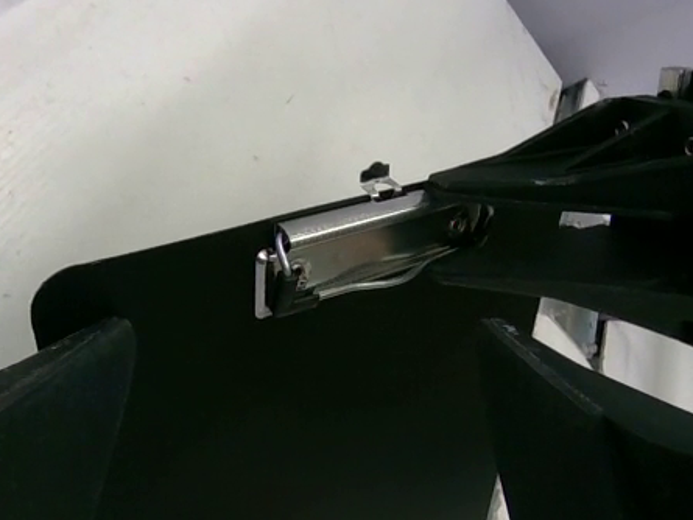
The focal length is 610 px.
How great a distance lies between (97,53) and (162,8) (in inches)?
2.47

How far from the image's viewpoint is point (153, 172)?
34.3 cm

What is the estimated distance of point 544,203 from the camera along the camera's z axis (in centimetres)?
18.8

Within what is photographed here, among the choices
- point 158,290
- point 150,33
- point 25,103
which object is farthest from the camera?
point 150,33

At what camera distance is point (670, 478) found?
0.067 meters

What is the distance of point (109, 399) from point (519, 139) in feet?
1.973

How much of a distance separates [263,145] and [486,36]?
37.5cm

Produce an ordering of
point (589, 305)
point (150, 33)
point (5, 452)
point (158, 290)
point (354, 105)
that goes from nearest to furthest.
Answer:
point (5, 452) → point (158, 290) → point (589, 305) → point (150, 33) → point (354, 105)

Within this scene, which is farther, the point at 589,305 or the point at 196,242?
the point at 589,305

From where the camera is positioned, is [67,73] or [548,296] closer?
[548,296]

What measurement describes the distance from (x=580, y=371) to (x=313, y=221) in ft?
0.318

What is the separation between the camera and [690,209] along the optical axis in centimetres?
17.0

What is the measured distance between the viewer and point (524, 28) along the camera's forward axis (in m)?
0.744

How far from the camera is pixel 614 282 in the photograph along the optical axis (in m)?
0.188

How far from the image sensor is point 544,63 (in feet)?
2.486

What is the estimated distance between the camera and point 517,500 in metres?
0.120

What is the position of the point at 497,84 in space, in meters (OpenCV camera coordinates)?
(0.161, -0.188, 0.657)

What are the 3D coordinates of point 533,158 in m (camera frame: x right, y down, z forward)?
(0.063, -0.035, 0.209)

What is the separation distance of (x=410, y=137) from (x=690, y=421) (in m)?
0.455

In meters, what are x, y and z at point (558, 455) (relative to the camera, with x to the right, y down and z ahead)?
(0.034, 0.032, 0.099)

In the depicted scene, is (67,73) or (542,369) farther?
(67,73)

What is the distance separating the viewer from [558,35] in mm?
777

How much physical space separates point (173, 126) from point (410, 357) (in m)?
0.211
